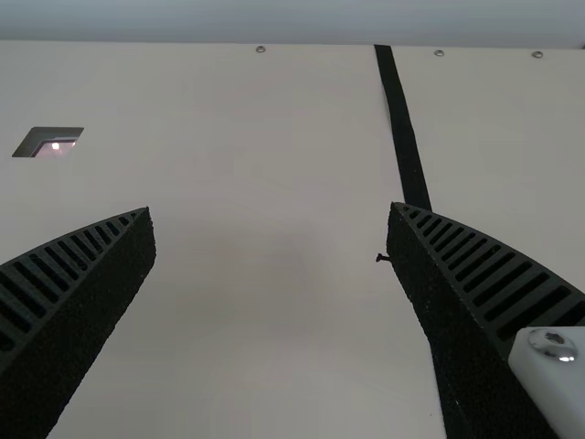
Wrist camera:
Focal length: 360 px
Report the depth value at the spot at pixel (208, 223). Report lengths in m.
About 0.331 m.
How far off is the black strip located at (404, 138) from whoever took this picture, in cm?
About 39.9 cm.
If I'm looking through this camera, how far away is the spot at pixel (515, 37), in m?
About 0.544 m.
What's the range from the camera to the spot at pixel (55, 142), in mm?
About 402 mm.
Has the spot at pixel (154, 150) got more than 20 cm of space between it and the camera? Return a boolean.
True
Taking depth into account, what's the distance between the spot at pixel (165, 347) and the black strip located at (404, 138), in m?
About 0.316 m.
